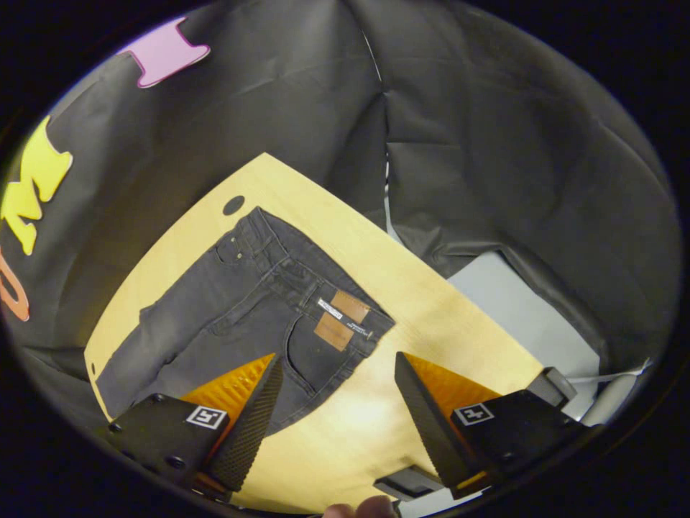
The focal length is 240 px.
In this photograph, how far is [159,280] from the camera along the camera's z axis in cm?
34.5

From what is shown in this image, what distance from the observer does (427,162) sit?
0.65 m

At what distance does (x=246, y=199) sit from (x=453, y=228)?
2.545 feet

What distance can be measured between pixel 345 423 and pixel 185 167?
1.832 ft

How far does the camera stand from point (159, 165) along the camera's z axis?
319mm

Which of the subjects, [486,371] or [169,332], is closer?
[486,371]

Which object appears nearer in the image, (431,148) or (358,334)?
(358,334)

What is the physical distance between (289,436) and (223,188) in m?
0.52

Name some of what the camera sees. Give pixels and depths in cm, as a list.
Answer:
- waist (335,316): 21.4 cm

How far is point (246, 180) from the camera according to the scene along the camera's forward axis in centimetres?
42.2

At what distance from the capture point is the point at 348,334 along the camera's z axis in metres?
0.20

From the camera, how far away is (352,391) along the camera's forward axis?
18.2 cm

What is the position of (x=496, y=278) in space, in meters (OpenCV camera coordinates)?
(0.663, 0.093, 0.851)

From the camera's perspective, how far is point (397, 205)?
0.85 meters

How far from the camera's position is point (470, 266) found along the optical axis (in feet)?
2.97

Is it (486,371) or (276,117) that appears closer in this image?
(486,371)

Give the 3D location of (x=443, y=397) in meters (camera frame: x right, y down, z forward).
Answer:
(0.046, 0.071, 0.081)

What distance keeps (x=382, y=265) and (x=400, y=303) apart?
0.05m
